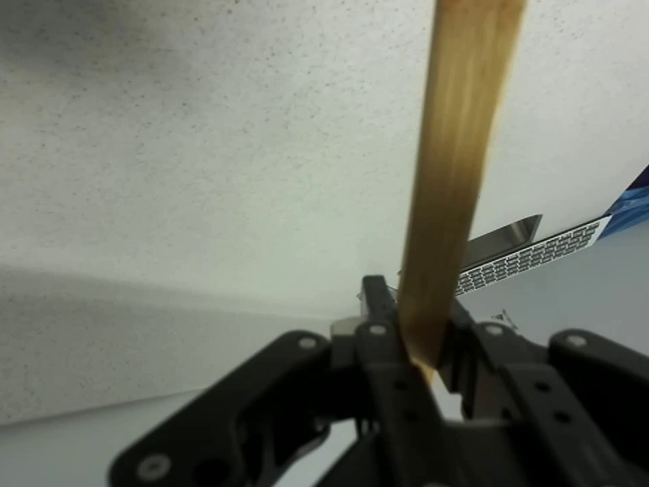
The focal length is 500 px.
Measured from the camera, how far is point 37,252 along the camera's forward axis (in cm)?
34.1

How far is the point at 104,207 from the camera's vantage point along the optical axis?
0.313m

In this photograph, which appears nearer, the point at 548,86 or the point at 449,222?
the point at 449,222

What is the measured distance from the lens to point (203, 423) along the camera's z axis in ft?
0.304

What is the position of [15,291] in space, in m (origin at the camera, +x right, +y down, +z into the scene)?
(-0.242, 0.038, 0.382)

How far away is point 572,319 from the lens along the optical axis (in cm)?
187.2

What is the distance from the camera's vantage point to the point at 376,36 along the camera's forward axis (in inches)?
9.72

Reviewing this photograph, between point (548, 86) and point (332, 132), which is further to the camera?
point (548, 86)

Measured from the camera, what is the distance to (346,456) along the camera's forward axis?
0.292 ft

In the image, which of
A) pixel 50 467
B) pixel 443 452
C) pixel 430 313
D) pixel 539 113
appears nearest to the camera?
pixel 443 452

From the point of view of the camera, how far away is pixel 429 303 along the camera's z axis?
0.129m

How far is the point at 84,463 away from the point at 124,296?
155 mm

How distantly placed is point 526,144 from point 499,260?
0.710m

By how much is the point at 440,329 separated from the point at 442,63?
2.90 inches

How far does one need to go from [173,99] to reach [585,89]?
13.09 inches

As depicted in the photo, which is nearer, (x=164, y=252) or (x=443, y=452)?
(x=443, y=452)

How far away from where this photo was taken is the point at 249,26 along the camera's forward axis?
21.0 cm

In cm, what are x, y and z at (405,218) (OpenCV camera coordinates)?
(9.3, -2.9, 57.3)

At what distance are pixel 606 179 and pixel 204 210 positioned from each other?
0.638 metres

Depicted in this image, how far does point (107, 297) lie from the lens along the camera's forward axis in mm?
465

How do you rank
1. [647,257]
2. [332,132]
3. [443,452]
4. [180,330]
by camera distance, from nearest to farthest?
[443,452] → [332,132] → [180,330] → [647,257]

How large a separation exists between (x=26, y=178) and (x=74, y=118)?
0.056m

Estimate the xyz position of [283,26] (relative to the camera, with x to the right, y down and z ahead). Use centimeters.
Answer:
(-1.8, -9.5, 21.8)
